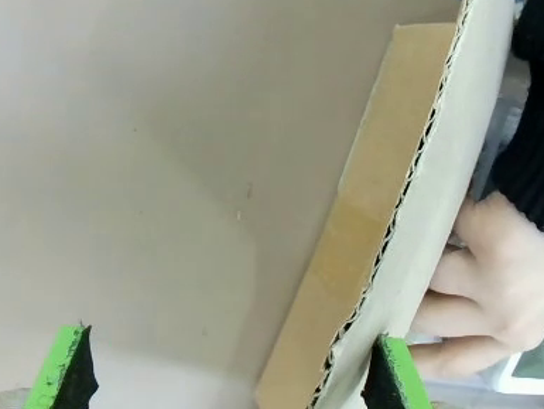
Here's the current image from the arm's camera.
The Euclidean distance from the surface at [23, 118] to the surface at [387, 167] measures 191 mm.
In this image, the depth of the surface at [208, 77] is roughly 264 mm.
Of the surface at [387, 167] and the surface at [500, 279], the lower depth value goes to the surface at [500, 279].
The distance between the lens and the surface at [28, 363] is 263 mm.
